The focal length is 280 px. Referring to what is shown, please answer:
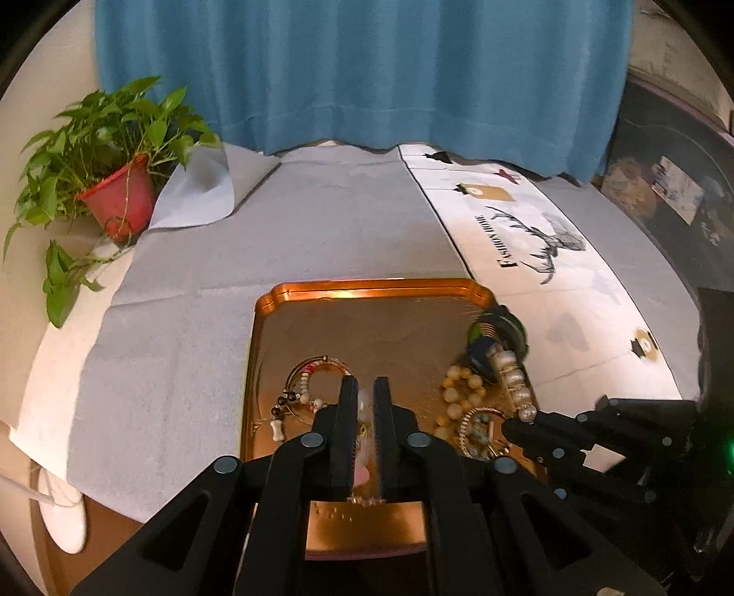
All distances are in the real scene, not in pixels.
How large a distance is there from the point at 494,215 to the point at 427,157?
25.2cm

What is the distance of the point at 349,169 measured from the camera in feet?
1.660

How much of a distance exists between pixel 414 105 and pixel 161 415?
2.271 ft

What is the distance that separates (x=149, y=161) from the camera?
31.7cm

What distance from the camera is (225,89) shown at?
369 mm

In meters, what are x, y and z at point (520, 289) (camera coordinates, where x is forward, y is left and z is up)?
(0.318, -0.196, 0.027)

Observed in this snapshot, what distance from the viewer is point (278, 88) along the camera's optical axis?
0.398 meters

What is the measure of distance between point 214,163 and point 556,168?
0.763m

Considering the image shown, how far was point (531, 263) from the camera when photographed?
0.351 metres

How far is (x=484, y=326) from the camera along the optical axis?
219mm

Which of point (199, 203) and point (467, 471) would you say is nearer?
point (467, 471)

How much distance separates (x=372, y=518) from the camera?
17.0cm

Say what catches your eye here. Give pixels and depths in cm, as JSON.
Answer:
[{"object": "tray", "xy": [367, 288], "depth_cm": 30.0}, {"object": "grey-clothed desk", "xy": [183, 330], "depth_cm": 26.6}]

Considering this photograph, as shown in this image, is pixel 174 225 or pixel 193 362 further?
pixel 174 225

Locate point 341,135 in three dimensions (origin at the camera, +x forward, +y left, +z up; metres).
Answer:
(0.541, 0.052, 0.390)

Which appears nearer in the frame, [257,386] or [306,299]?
[257,386]

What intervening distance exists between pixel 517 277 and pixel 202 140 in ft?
1.717

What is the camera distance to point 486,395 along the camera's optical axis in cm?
23.0
